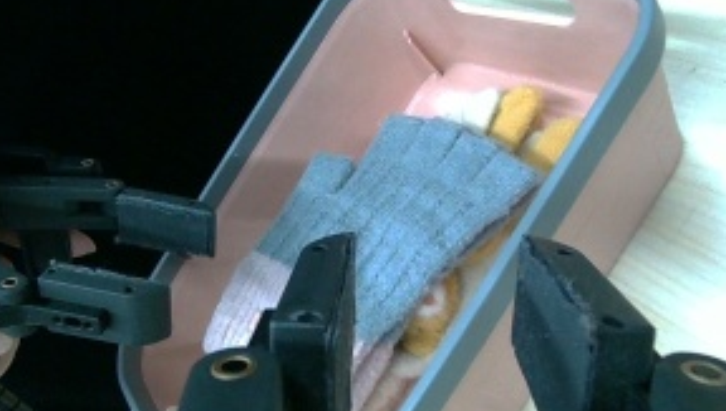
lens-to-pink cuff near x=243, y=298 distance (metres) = 0.252
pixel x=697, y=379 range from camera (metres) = 0.063
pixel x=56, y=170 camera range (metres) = 0.241
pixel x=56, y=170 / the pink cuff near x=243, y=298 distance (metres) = 0.097
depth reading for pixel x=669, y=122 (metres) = 0.217
